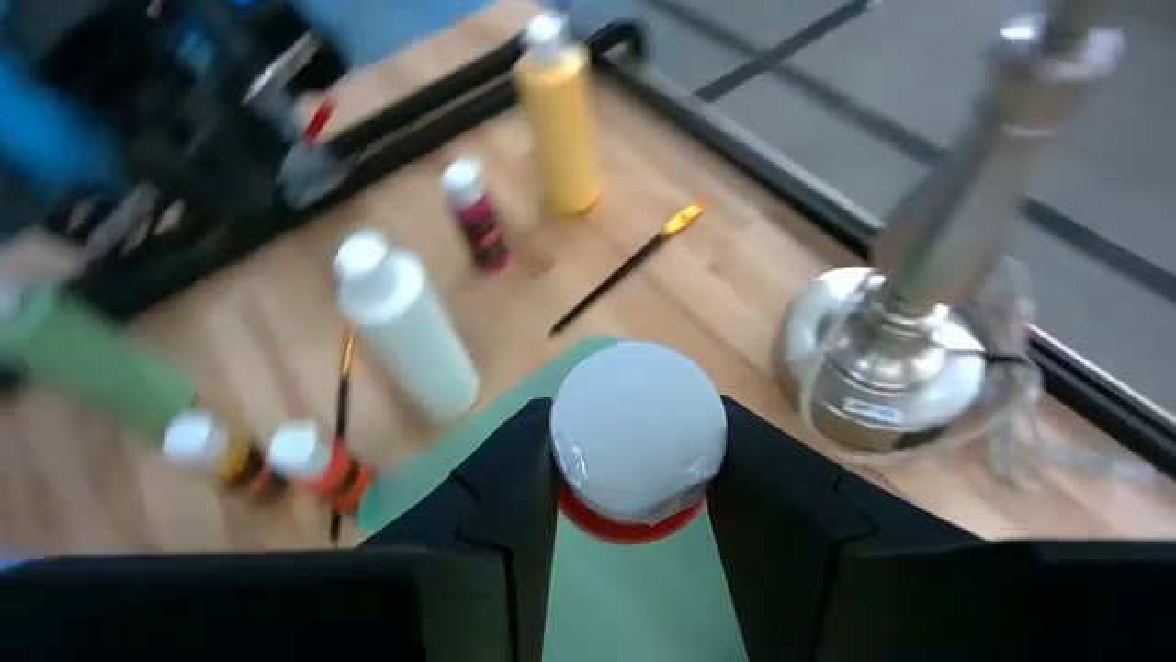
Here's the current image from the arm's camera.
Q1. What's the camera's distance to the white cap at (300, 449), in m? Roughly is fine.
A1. 0.32 m

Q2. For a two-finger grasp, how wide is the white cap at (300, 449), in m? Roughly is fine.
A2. 0.03 m

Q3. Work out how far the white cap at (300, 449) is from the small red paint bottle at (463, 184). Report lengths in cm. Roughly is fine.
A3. 21 cm

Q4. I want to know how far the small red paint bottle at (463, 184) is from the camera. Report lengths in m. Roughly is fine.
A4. 0.43 m

